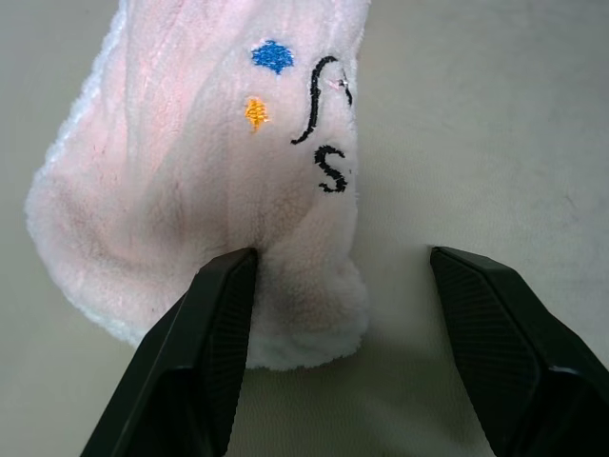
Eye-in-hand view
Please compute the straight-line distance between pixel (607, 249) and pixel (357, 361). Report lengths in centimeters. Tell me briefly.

Around 7.2 centimetres.

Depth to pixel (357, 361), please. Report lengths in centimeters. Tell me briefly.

Approximately 9.0 centimetres.

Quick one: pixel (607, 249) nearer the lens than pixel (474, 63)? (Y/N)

Y.

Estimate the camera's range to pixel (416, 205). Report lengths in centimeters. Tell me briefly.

10.6 centimetres from the camera.

